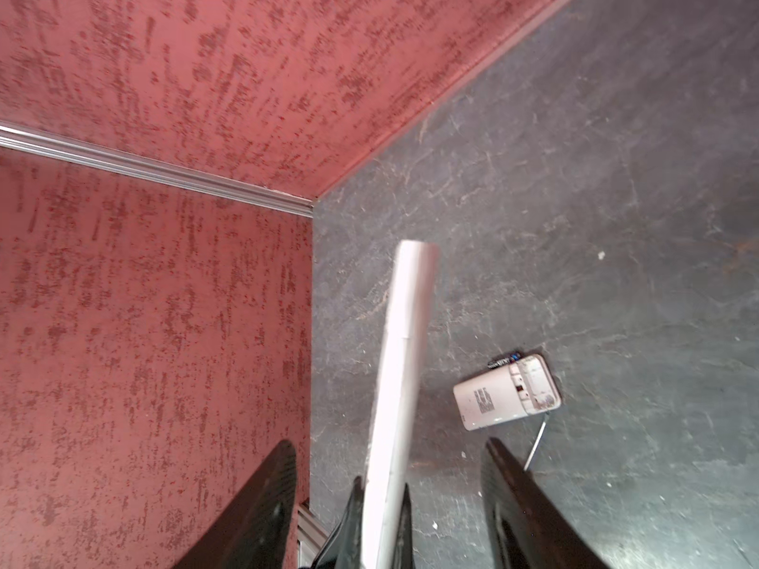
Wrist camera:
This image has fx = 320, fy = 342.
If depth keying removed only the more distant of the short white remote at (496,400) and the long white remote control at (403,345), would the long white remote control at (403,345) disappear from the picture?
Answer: No.
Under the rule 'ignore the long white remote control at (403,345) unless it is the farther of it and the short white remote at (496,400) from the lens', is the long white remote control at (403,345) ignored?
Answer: Yes.
